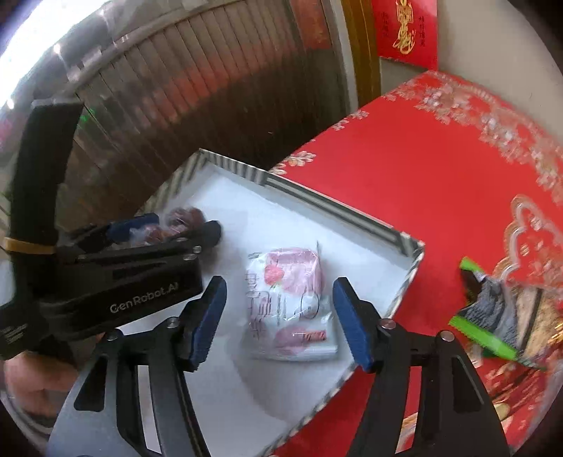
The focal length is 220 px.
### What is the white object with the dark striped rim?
It is a shallow tray.

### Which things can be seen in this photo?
Tray, wrapped packets, red tablecloth, black gripper

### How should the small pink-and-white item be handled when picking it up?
Grip it gently by its sides so the wrapper and contents aren't crushed.

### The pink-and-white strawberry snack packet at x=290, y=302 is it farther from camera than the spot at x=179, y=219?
No

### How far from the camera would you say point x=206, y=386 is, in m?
~0.121 metres

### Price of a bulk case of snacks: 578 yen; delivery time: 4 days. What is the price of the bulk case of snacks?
578 yen

